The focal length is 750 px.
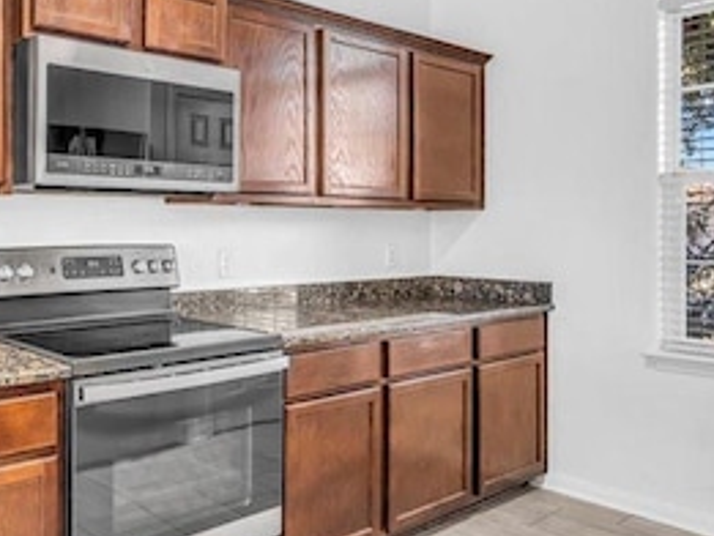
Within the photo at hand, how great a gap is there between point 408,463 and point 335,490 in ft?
1.47

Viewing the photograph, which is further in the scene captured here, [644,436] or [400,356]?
[644,436]

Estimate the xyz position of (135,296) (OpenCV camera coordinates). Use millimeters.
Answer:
(-852, 110, 2782)

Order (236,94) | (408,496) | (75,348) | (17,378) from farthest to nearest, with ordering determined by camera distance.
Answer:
1. (408,496)
2. (236,94)
3. (75,348)
4. (17,378)

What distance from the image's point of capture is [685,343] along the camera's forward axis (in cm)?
384

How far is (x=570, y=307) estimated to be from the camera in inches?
161

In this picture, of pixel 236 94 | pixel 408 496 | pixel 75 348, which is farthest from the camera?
pixel 408 496

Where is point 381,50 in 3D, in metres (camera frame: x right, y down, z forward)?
(0.09, -1.01, 3.58)

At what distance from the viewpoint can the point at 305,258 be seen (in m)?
3.76

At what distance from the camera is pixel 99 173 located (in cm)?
230

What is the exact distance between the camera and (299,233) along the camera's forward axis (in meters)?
3.71

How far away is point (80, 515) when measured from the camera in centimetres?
199

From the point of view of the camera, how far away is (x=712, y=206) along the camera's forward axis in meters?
3.79

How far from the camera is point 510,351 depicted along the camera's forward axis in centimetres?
387

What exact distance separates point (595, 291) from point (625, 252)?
9.1 inches

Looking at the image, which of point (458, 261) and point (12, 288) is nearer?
point (12, 288)

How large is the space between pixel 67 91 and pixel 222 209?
1.17 m

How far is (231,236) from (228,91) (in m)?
0.80

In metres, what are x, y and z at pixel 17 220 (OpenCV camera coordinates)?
(-1.21, -0.17, 2.50)

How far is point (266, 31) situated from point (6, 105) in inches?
48.2

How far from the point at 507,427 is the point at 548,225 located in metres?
1.04

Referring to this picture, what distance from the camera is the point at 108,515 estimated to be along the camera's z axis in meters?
2.06
